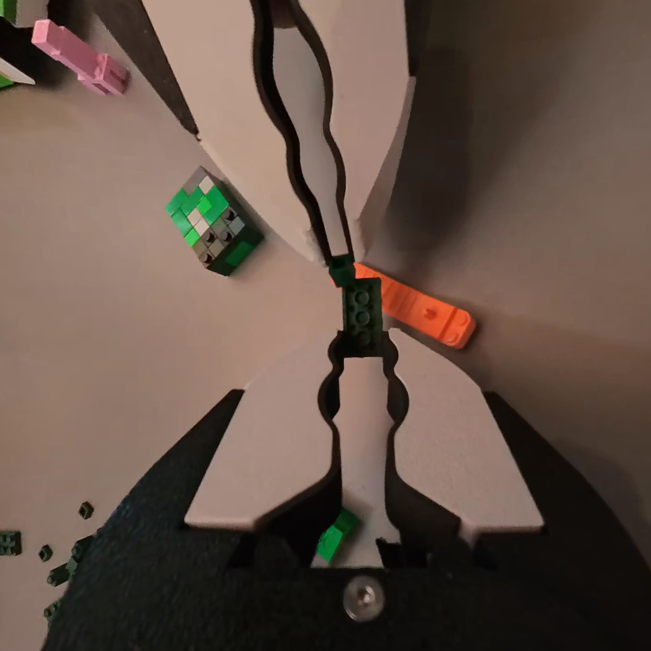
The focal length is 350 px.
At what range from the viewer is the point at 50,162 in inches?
11.36

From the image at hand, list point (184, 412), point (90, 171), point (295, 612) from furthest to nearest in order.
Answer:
1. point (90, 171)
2. point (184, 412)
3. point (295, 612)

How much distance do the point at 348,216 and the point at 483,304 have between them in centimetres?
7.5

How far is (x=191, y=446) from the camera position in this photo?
79 millimetres

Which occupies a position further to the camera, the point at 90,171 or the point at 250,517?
the point at 90,171

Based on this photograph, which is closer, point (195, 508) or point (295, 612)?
point (295, 612)

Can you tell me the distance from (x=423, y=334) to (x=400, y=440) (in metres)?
0.090

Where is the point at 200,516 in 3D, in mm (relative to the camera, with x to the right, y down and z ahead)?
(-23, 36, 64)

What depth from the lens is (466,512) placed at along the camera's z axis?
59mm

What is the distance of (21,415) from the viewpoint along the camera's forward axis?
27.5cm

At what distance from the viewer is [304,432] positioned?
0.081 m

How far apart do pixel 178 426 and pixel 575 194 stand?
23.5 centimetres

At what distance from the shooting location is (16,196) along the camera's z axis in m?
0.302

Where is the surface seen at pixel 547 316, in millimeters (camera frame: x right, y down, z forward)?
(94, -4, 137)

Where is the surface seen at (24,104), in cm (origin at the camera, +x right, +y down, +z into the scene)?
(-22.6, -16.5, 30.8)

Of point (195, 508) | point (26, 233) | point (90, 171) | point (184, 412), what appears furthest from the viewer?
point (26, 233)

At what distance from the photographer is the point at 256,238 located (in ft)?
0.653

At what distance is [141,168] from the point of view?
248mm

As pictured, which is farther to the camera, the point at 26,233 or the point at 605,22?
the point at 26,233

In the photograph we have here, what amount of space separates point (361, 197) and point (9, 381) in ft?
1.027

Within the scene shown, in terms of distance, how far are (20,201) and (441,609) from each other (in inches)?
14.85

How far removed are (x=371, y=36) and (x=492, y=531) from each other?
0.118 meters

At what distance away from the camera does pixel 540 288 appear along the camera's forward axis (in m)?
0.140
